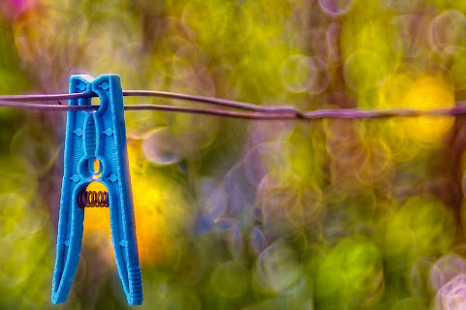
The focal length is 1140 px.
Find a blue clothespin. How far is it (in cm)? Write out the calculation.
Position in the image: (103, 168)
Opposite edges: (95, 78), (130, 303)
Size in the image = √((130 - 95)² + (303 - 78)²) = 228 px
Physical size ≈ 7.8 cm
Depth = focal length · physical size / size in the image = 1140 · 7.8 / 228 = 39.0 cm
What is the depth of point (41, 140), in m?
0.739
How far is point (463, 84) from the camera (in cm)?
79.3
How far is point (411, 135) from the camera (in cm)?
77.9
